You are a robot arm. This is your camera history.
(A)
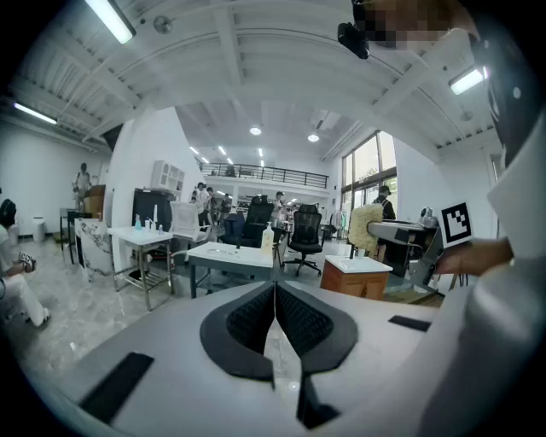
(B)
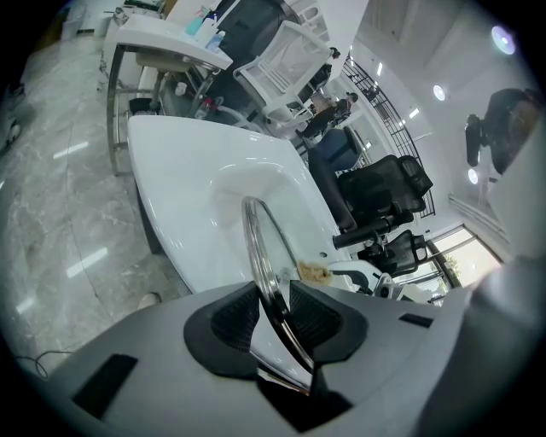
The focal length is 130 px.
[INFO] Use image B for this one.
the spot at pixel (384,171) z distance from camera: 0.8 metres
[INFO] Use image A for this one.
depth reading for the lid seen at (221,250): 1.1 metres
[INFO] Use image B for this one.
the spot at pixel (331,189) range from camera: 0.6 metres
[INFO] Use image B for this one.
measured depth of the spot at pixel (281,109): 0.7 metres
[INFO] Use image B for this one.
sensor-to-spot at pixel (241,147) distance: 0.2 metres
